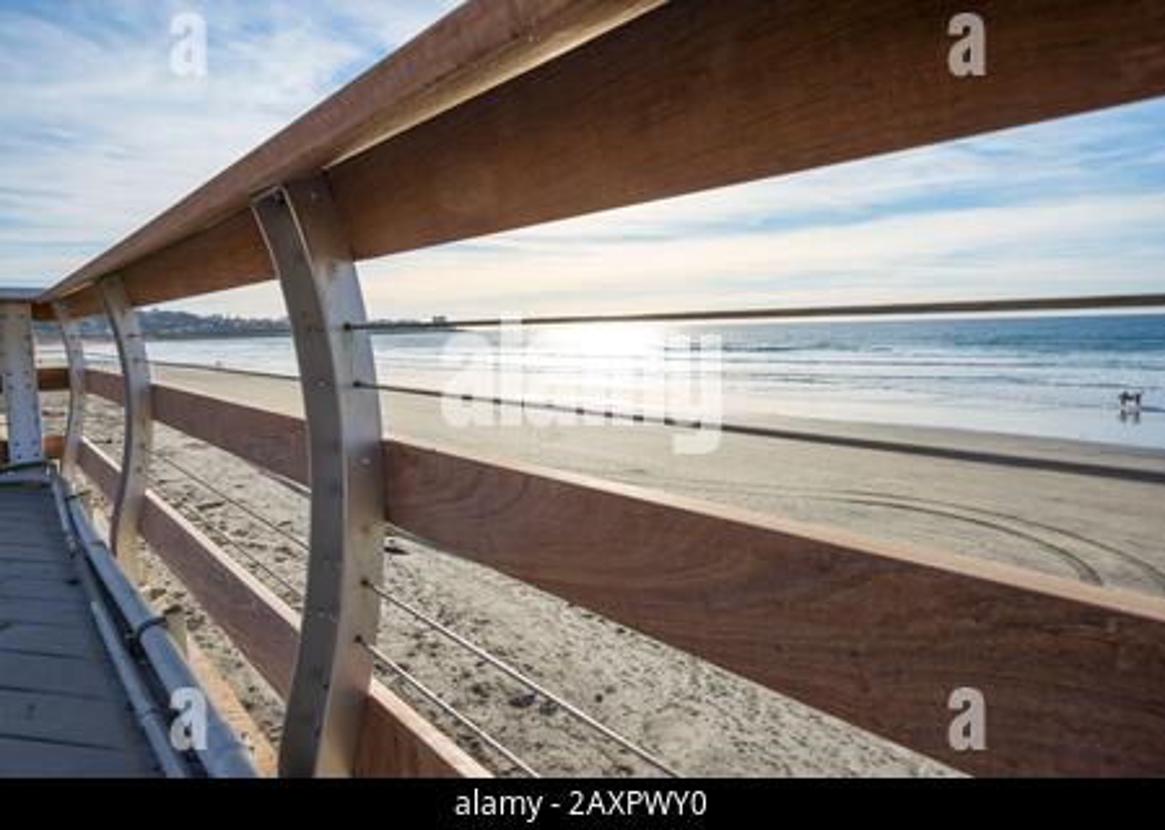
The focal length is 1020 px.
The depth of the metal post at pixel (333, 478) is 5.4ft.
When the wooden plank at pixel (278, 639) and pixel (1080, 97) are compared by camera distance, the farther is the wooden plank at pixel (278, 639).
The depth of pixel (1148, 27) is 2.9ft.
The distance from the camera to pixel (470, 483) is 5.0ft.
